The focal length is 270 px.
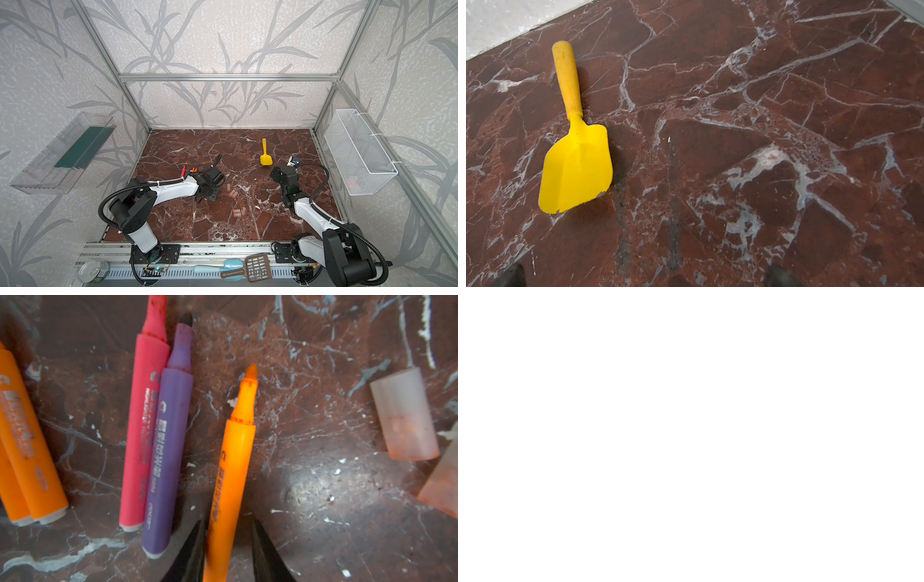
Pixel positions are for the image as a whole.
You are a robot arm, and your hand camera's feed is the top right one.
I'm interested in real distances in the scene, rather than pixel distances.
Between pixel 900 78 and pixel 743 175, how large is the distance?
0.151 m

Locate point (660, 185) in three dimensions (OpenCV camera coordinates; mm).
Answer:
(-32, 34, 235)

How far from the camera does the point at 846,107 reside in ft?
0.821

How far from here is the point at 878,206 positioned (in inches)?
8.40

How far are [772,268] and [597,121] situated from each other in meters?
0.227

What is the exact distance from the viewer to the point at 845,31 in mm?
288

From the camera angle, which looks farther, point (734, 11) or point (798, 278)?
point (734, 11)

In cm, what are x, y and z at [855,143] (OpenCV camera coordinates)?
(11.9, -0.1, 23.5)

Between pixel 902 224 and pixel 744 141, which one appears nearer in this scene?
pixel 902 224

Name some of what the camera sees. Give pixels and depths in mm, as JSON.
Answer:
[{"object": "yellow toy shovel", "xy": [577, 147], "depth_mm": 252}]

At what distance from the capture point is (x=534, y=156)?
0.864 ft

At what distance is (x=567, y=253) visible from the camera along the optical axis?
0.215m

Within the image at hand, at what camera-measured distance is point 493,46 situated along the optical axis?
0.398m

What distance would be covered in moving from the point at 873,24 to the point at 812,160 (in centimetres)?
15.2

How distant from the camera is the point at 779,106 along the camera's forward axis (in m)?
0.258

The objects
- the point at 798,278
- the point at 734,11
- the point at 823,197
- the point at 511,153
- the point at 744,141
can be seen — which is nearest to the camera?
the point at 798,278

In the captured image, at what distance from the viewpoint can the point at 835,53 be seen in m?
0.277

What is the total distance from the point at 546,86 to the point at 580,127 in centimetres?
9.9
